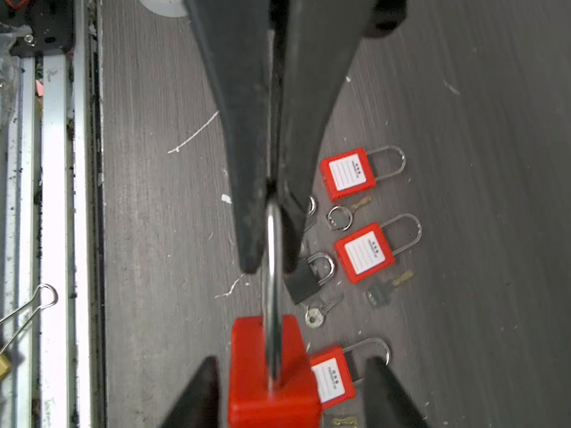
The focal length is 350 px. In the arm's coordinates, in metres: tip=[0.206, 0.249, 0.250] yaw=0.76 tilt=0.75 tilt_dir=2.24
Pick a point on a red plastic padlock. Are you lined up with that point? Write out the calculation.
Red plastic padlock: at (273, 420)
Where the gripper would land if lowered vertically: (291, 373)
Offset right in the image ≈ -0.006 m
Offset up in the image ≈ -0.006 m
Image right, in the arm's axes = (cos(yaw), sin(yaw)) = (cos(0.76), sin(0.76)) = (0.725, 0.689)
Image up, in the arm's axes = (-sin(yaw), cos(yaw)) = (-0.689, 0.725)
Move = offset right × image right + offset up × image up = -0.006 × (0.725, 0.689) + (-0.006) × (-0.689, 0.725) = (0.000, -0.008) m
New position = tip + move = (0.206, 0.249) + (0.000, -0.008) = (0.206, 0.241) m
Distance to move = √(0.000² + (-0.008)²) = 0.008 m
Lined up (within 0.02 m)? 0.008 < 0.02, so yes
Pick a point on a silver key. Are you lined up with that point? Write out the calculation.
Silver key: at (315, 314)
Where the gripper would land if lowered vertically: (291, 373)
Offset right in the image ≈ 0.042 m
Offset up in the image ≈ -0.007 m (measured in the arm's xy plane; from this camera angle, the point appears above the landing spot)
Image right, in the arm's axes = (cos(yaw), sin(yaw)) = (cos(0.76), sin(0.76)) = (0.725, 0.689)
Image up, in the arm's axes = (-sin(yaw), cos(yaw)) = (-0.689, 0.725)
Move = offset right × image right + offset up × image up = 0.042 × (0.725, 0.689) + (-0.007) × (-0.689, 0.725) = (0.035, 0.024) m
New position = tip + move = (0.206, 0.249) + (0.035, 0.024) = (0.241, 0.273) m
Distance to move = √(0.035² + 0.024²) = 0.042 m
Lined up (within 0.02 m)? 0.042 ≥ 0.02, so no
